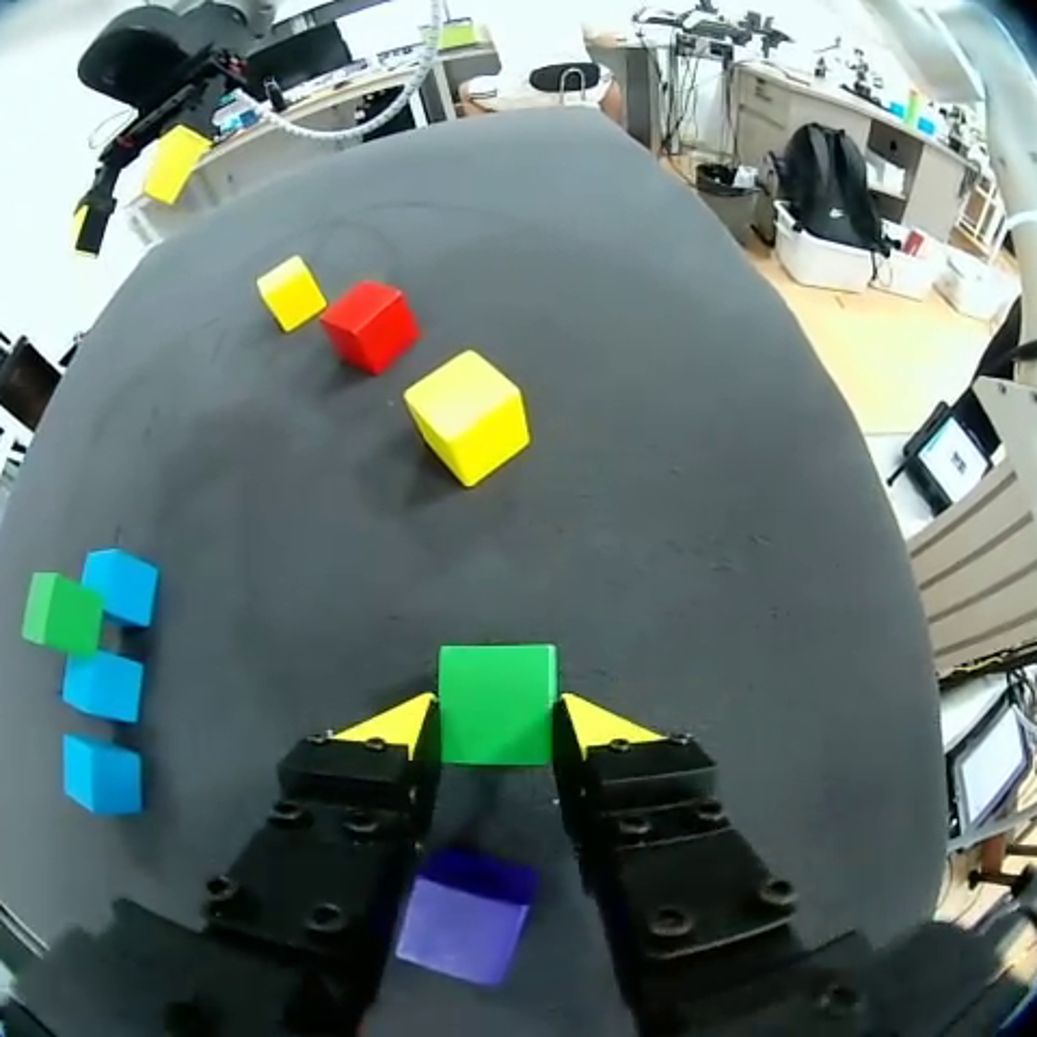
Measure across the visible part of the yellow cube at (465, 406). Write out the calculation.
Physical size ≈ 4.1 cm
Endpoints: (437, 368), (505, 461)
Size in pixels = √((505 - 437)² + (461 - 368)²) = 115 px
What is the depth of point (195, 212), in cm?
202.2
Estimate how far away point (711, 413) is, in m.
0.163
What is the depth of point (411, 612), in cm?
15.0
